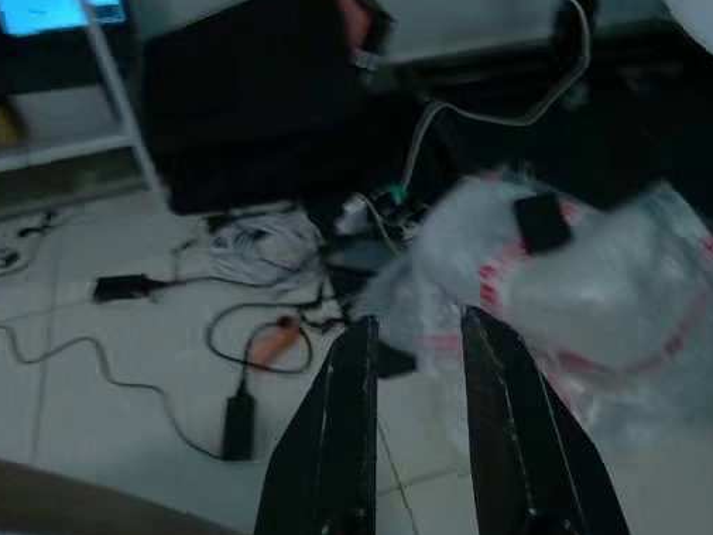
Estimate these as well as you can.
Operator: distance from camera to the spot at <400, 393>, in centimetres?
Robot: Around 100.3 centimetres
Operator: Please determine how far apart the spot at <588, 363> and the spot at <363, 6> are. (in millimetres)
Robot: Around 843 millimetres
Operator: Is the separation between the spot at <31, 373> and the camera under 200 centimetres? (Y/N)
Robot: Y
